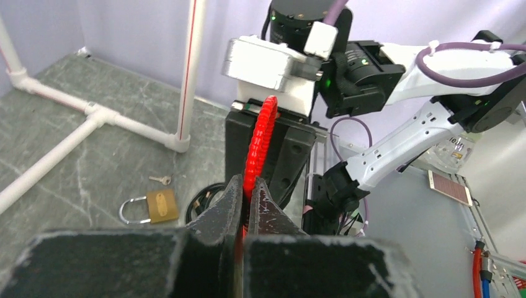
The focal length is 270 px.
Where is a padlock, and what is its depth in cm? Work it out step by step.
Location: (152, 208)
Opposite edges: (118, 213), (175, 203)
Size in pixels = sqrt((175 - 118)^2 + (213 - 203)^2) = 58 px
Real size: about 10.3 cm
Distance = focal length * real size / size in pixels = 270 * 10.3 / 58 = 47.9 cm
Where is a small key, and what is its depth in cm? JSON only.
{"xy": [162, 179], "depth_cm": 56.2}
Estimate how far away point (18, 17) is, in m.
0.552
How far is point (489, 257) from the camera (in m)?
0.684
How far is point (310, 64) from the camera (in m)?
0.163
